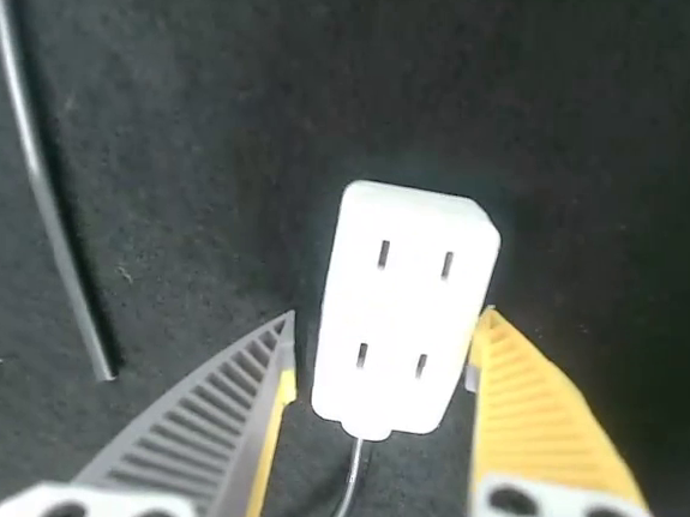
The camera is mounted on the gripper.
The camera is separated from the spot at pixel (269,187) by 116 mm.
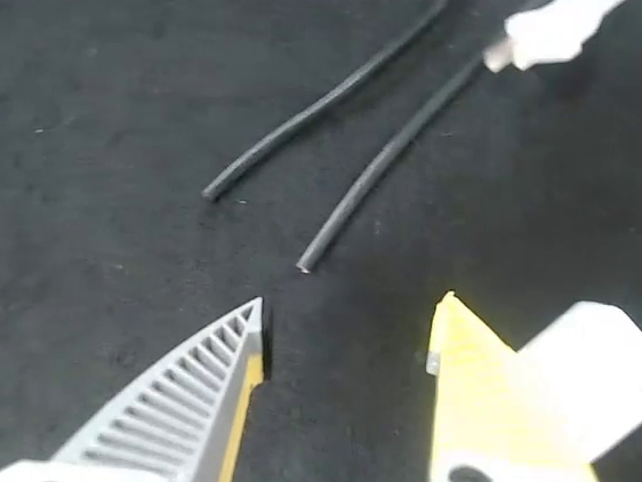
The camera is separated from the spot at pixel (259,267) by 170 mm.
